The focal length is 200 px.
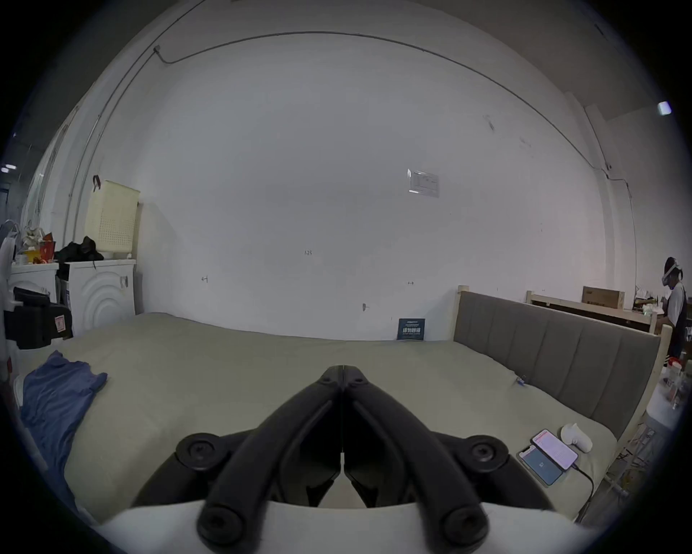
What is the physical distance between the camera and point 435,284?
1.191 metres

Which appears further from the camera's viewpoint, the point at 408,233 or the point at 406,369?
the point at 408,233

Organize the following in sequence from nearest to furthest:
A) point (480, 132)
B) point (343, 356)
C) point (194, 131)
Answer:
point (343, 356) < point (194, 131) < point (480, 132)

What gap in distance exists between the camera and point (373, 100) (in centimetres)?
107.3

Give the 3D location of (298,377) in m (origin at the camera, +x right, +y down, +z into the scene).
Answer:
(-0.168, 0.350, 0.648)

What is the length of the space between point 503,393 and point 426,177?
1.228 meters

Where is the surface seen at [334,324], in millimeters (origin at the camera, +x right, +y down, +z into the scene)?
(-66, 266, 1140)

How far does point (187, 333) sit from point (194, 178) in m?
0.971

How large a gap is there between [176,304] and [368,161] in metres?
1.529

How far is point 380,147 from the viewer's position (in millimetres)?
1107

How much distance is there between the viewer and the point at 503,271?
1.250 meters

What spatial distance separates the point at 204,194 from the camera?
1.018 metres

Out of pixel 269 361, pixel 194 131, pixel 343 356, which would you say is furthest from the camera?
pixel 194 131

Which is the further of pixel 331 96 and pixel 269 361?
pixel 331 96

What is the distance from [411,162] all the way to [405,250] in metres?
0.578

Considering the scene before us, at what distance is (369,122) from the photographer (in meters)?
1.085

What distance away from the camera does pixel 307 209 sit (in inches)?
42.96

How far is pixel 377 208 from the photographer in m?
1.130

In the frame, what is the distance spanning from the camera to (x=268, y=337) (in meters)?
1.003

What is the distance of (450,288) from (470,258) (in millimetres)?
251

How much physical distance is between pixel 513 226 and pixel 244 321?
2.035 meters

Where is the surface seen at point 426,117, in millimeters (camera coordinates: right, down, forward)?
(581, -1161, 1120)
